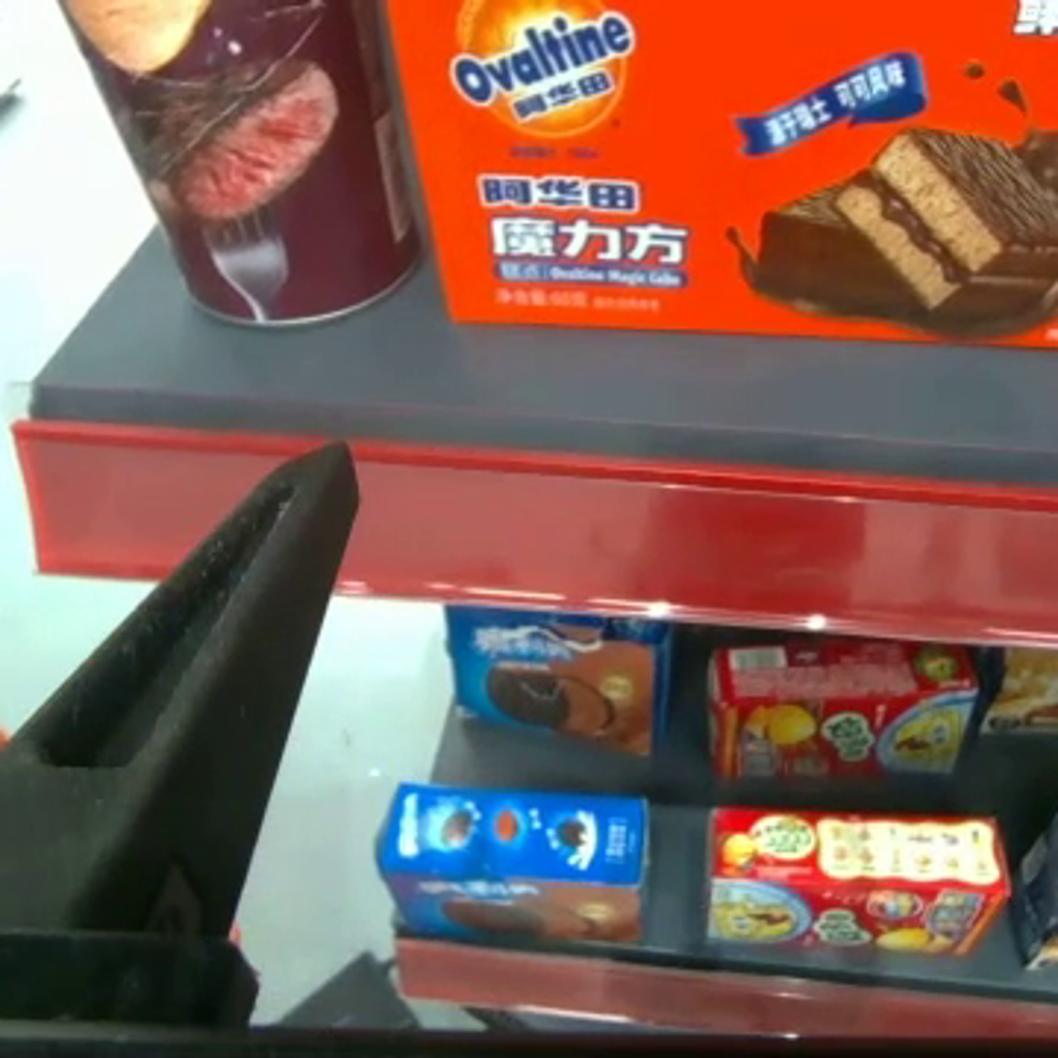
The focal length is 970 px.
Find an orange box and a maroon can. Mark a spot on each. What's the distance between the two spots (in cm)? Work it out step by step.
Orange box: at (765, 166), depth ≈ 21.3 cm
Maroon can: at (245, 86), depth ≈ 21.1 cm
Difference across the image ≈ 11.6 cm
Depth difference = 21.3 − 21.1 = 0.2 cm
Distance = √(difference across the image² + depth difference²) = √(11.6² + 0.2²) = 11.6 cm
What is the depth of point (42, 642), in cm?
122.7
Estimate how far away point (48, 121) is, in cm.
198.0
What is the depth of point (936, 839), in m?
0.478
